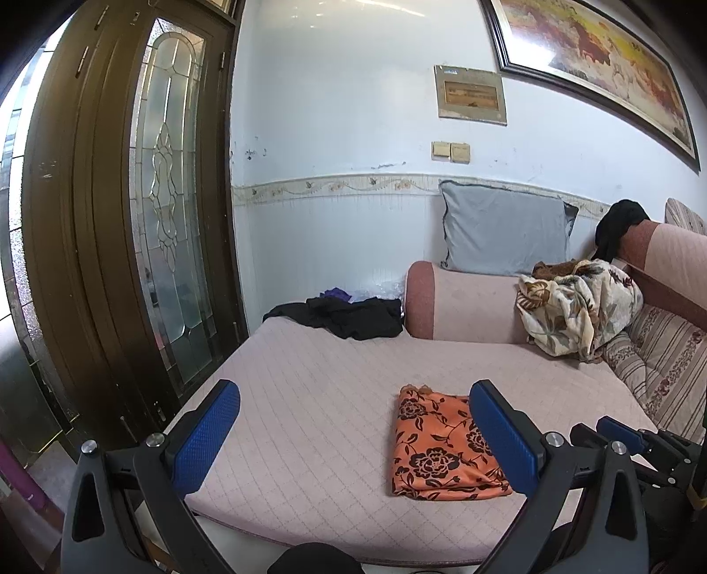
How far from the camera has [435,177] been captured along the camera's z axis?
103.3 centimetres

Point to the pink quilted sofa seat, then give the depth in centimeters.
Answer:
[309, 398], 62.5 centimeters

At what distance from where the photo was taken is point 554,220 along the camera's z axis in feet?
2.874

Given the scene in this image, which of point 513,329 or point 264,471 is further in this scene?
point 513,329

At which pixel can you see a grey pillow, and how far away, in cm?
(503, 230), 93.7 cm

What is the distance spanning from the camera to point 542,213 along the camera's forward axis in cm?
88.3

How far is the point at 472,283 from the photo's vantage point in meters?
0.944

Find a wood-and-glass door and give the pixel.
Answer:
(168, 199)

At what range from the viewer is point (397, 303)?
97.0cm

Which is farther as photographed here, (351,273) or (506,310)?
(351,273)

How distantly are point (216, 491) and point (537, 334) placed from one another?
0.991m

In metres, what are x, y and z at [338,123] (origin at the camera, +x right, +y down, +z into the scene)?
(-0.063, -0.810, 1.027)

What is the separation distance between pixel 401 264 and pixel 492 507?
1.022 m

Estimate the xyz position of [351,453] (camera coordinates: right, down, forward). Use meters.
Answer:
(-0.002, 0.286, 0.464)

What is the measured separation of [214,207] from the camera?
3.470 feet

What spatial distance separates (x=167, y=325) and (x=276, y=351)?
465mm

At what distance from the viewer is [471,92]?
84.6 centimetres

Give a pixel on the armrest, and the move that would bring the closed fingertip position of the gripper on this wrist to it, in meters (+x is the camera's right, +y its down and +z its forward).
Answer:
(460, 300), offset (0.384, -0.049, 0.784)

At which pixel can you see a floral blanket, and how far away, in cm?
(578, 305), 66.0 cm

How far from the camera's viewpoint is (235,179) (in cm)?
114.4

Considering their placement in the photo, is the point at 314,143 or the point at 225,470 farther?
the point at 314,143

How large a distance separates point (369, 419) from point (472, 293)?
607 mm
